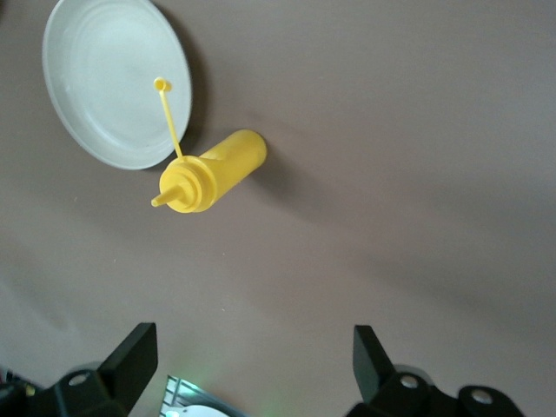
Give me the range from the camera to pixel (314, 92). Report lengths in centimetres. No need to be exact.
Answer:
approx. 34 cm
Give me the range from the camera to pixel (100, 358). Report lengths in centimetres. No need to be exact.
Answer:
approx. 66 cm
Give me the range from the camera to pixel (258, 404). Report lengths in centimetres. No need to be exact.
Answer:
approx. 54 cm
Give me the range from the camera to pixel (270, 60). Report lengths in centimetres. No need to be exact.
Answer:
approx. 34 cm
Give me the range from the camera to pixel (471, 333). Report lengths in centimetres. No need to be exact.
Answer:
approx. 37 cm
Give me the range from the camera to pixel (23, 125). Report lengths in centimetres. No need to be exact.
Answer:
approx. 50 cm
